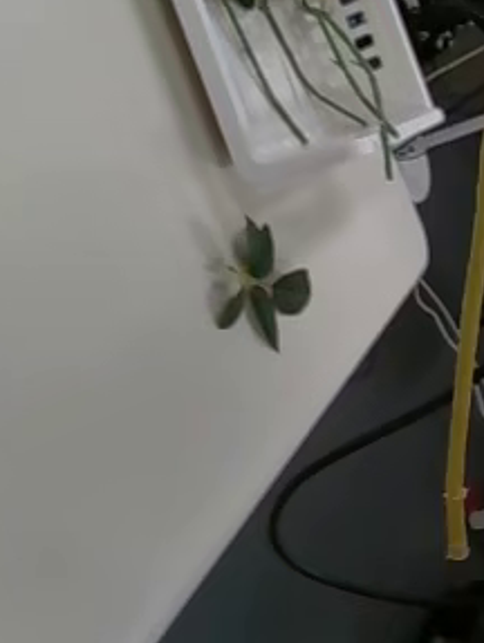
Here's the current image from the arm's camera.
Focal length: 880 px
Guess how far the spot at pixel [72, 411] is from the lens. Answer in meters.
Approximately 0.541 m
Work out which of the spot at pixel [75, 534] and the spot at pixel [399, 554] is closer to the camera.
The spot at pixel [75, 534]
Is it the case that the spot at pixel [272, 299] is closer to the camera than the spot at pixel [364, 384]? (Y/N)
Y
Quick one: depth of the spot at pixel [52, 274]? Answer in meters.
Approximately 0.551 m
